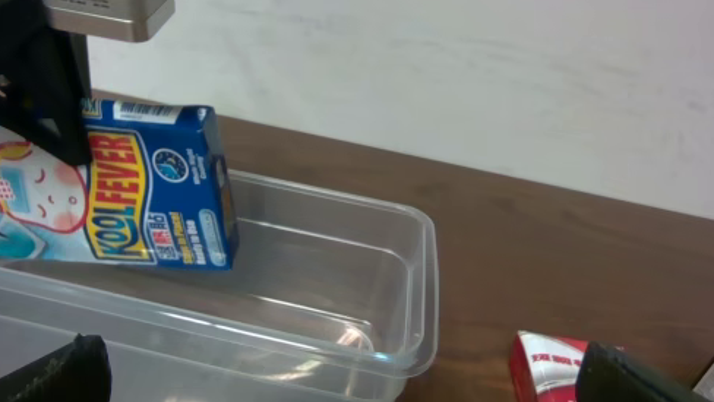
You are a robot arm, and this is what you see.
How much farther than the spot at pixel x=43, y=322 is the spot at pixel x=142, y=79 from the camera in metres? A rough figure will do.
Approximately 0.40 meters
